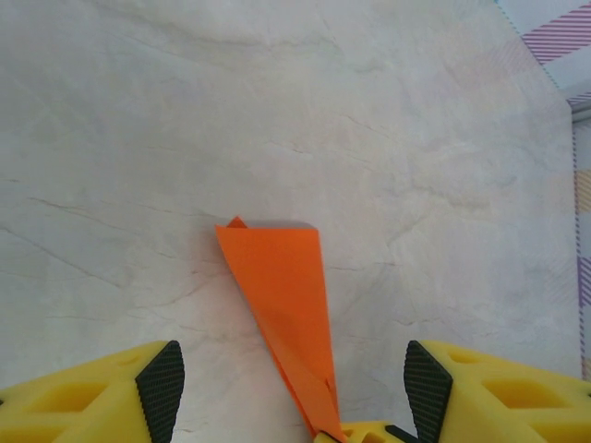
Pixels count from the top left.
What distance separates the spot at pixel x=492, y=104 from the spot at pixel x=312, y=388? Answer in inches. 16.9 inches.
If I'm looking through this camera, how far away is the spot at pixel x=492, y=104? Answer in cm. 46.3 centimetres.
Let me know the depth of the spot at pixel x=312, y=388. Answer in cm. 21.8 centimetres.
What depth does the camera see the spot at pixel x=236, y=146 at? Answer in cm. 22.4 centimetres.
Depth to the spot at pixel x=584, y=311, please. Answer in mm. 587 millimetres.
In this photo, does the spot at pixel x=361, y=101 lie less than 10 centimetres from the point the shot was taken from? Nope.
